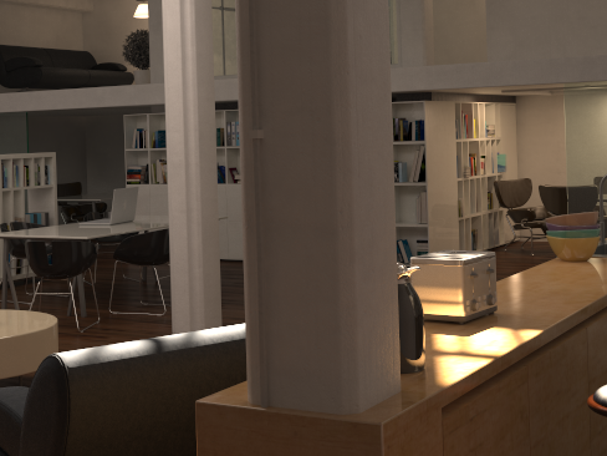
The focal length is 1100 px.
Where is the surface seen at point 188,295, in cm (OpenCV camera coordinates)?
(-119, 70, 1144)

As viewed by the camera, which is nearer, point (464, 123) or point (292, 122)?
point (292, 122)

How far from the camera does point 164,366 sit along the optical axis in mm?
5078

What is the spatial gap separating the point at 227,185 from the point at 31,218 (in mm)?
3539

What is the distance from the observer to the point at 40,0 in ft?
75.4

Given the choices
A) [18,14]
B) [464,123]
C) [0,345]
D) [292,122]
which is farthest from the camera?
[18,14]

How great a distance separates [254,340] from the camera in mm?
3701

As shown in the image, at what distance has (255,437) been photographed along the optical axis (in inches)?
145

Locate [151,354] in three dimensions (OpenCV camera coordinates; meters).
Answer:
(-0.70, 0.57, 5.05)

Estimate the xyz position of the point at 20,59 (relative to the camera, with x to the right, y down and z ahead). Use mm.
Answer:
(-5618, -3335, 21400)

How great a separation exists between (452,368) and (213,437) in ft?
3.26

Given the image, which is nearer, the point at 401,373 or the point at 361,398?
the point at 361,398

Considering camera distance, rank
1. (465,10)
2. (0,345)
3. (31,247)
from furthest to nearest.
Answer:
(465,10) → (31,247) → (0,345)

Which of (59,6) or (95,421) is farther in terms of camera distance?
(59,6)

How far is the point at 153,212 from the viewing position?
18.8 m

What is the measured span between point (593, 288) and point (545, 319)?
3.51 feet

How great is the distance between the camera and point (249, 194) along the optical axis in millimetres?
3660

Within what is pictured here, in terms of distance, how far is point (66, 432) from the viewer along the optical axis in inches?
188

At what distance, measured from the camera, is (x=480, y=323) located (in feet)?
17.0

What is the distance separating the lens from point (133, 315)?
1293cm

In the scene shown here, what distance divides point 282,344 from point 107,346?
157cm

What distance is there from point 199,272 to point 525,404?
6997 millimetres

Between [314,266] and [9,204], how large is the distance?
12.7 meters
